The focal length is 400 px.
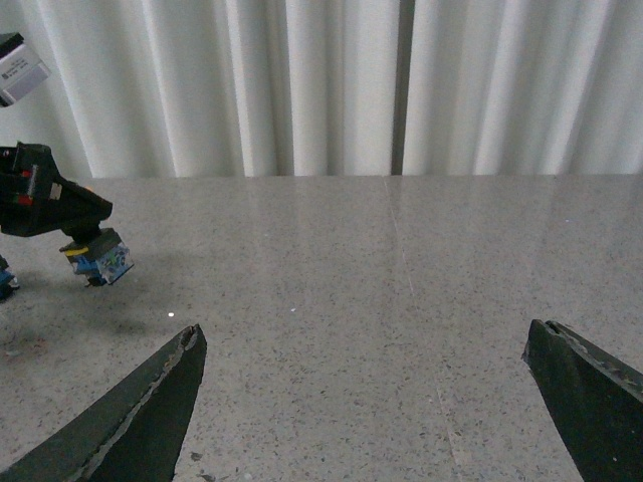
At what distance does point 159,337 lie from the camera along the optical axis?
0.327 metres

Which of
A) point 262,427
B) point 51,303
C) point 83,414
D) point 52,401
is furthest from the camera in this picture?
point 51,303

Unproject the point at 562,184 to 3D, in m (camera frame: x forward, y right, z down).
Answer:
(0.609, 0.369, -0.095)

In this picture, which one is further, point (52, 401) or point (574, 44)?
point (574, 44)

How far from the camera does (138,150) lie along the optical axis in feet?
2.241

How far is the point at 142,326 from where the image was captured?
1.110 ft

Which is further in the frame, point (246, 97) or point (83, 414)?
point (246, 97)

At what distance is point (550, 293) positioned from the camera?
37.1 cm

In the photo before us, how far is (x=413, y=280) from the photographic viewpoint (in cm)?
39.1

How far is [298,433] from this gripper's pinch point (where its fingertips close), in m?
0.178

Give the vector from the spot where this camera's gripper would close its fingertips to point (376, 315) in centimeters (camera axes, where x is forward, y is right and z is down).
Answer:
(24.6, 3.9, 3.8)

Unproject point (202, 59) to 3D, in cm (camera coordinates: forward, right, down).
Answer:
(61.0, -18.3, -28.6)

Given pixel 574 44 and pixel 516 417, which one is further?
pixel 574 44

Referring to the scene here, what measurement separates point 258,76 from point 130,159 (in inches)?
10.52

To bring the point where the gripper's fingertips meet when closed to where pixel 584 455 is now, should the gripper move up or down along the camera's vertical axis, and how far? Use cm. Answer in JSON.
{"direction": "down", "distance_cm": 2.1}

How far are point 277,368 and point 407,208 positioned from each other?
0.319 metres

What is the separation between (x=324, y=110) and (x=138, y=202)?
12.26 inches

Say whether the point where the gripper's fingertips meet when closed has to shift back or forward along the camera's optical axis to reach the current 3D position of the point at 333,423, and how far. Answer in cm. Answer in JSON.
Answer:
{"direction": "forward", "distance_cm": 15.5}

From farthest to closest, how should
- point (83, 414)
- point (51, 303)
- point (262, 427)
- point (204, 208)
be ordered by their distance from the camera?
point (204, 208) > point (51, 303) > point (262, 427) > point (83, 414)

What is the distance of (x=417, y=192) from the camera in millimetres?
589

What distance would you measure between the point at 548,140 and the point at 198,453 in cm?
67.1

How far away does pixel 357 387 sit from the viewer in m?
0.279

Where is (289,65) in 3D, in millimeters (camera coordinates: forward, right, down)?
(585, -47, -264)

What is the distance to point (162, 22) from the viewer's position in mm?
559

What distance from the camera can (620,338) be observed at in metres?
0.317

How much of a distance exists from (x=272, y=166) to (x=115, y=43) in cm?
29.8

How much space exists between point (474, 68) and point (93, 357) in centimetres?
61.0
